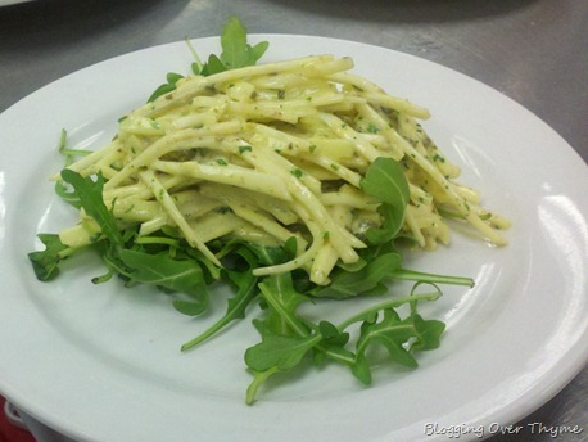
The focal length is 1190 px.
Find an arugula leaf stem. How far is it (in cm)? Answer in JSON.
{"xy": [388, 306], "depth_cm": 43.8}
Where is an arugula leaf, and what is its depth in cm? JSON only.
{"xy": [221, 62], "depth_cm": 53.0}
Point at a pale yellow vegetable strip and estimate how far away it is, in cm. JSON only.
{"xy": [448, 189], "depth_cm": 47.6}
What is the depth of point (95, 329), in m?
0.44
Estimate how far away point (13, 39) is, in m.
0.63
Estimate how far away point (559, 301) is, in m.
0.43
